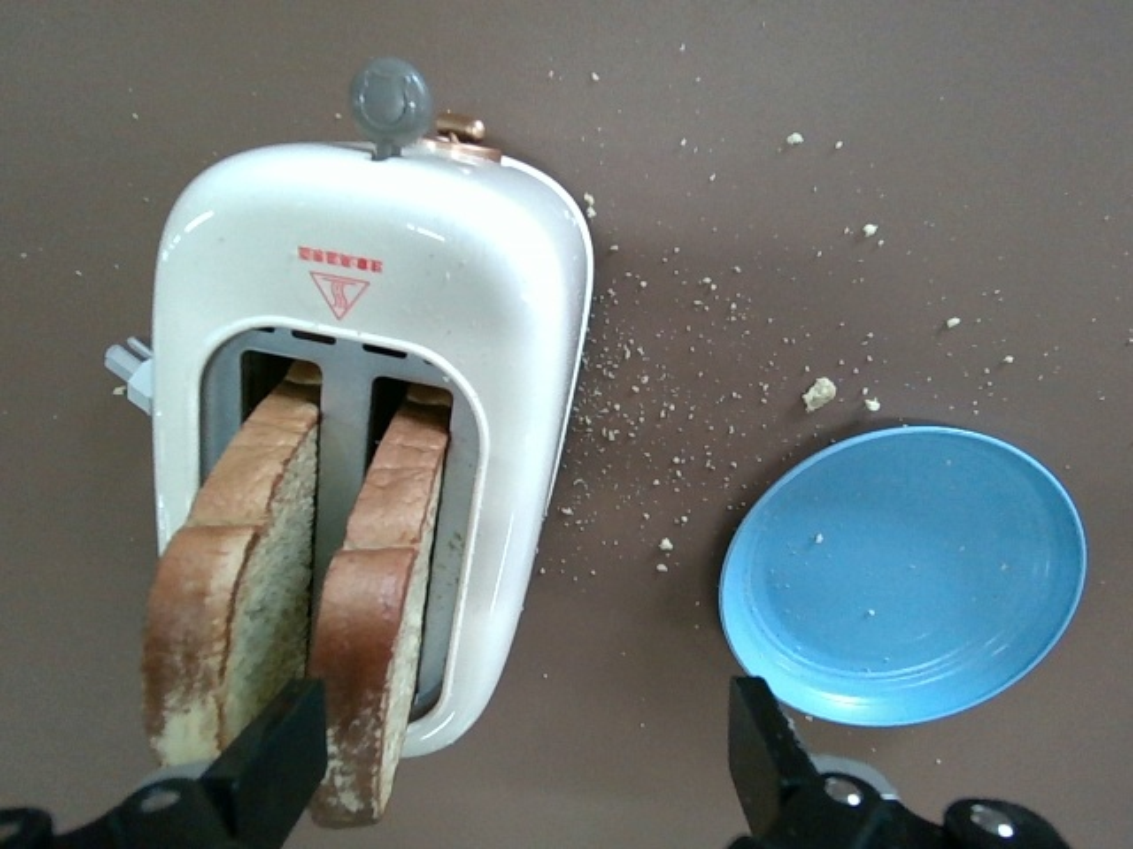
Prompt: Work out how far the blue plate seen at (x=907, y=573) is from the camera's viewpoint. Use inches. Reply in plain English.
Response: From the viewpoint of this photo, the blue plate seen at (x=907, y=573) is 15.7 inches away.

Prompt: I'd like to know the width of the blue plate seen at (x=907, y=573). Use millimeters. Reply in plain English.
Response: The blue plate seen at (x=907, y=573) is roughly 195 millimeters across.

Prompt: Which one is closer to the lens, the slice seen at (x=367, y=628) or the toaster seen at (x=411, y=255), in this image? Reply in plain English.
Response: In the depth comparison of the slice seen at (x=367, y=628) and the toaster seen at (x=411, y=255), the closer one is the slice.

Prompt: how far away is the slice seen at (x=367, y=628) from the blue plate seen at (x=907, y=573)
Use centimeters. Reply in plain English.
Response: The 3D distance between the blue plate seen at (x=907, y=573) and the slice seen at (x=367, y=628) comes to 34.3 centimeters.

